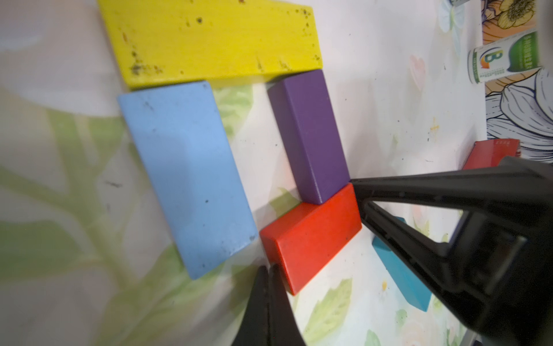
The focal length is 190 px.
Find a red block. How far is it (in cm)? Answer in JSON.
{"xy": [312, 232], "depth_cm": 9.8}
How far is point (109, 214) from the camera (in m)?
0.07
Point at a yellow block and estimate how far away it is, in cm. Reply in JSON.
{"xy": [227, 42], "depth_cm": 7.5}
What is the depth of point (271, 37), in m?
0.09
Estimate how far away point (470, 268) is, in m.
0.10
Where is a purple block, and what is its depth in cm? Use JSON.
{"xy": [298, 96], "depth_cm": 9.4}
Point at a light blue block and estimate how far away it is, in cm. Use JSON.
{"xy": [171, 116], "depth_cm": 6.5}
